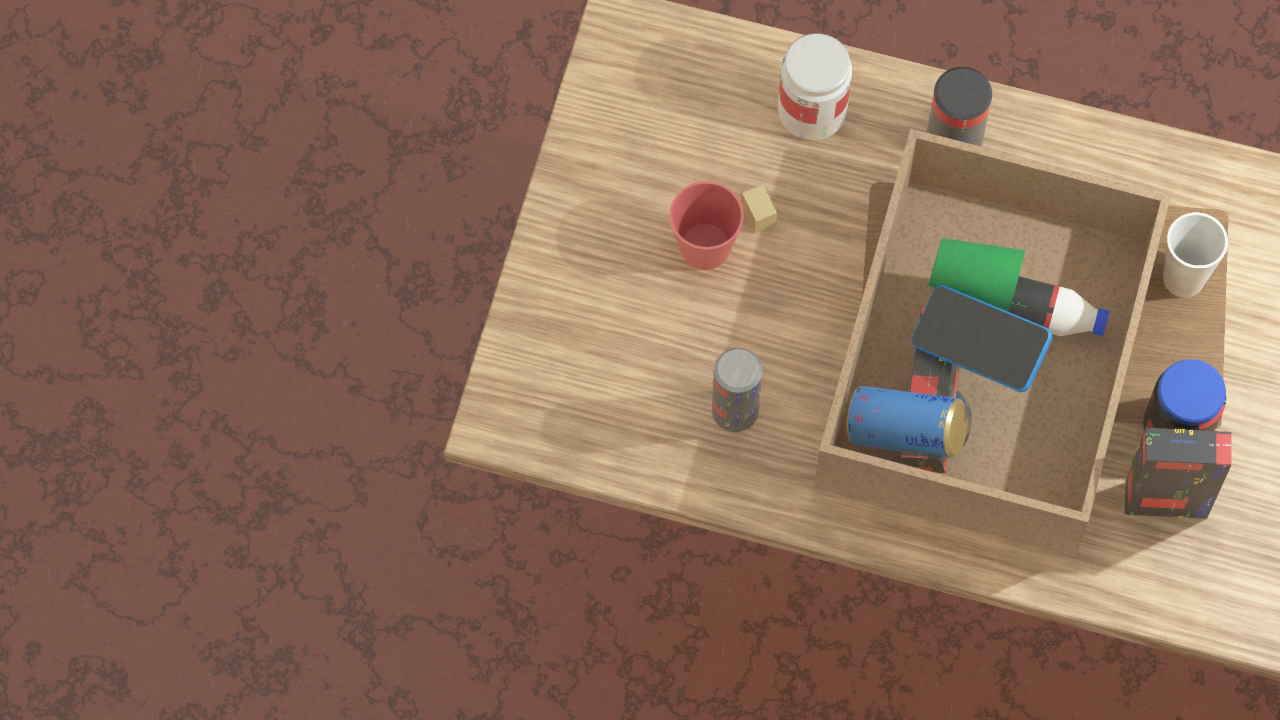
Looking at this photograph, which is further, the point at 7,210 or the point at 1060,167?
the point at 7,210

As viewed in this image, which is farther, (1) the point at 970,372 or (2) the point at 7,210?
(2) the point at 7,210

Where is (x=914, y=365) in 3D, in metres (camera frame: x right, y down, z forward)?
(0.304, 0.006, 4.027)

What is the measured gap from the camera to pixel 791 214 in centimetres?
417.6

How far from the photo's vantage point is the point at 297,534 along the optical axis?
4.795 metres

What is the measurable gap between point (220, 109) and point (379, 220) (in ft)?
0.917

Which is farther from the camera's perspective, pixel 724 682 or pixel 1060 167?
pixel 724 682

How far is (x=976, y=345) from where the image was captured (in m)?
3.982

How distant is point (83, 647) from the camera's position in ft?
15.545

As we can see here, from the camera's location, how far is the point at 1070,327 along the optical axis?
13.389 feet

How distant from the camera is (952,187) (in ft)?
13.688

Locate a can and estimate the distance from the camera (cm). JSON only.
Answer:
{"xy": [736, 389], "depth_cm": 395.6}

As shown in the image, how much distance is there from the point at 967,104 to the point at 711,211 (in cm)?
31.5

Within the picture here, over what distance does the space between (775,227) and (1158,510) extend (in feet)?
1.792

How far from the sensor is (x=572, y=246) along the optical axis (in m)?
4.161

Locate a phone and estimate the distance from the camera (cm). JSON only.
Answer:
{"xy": [981, 338], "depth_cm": 398.1}

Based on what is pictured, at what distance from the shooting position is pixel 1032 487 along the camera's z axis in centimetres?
405.2

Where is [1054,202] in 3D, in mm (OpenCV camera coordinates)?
(472, -179, 4132)

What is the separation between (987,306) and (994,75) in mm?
1110
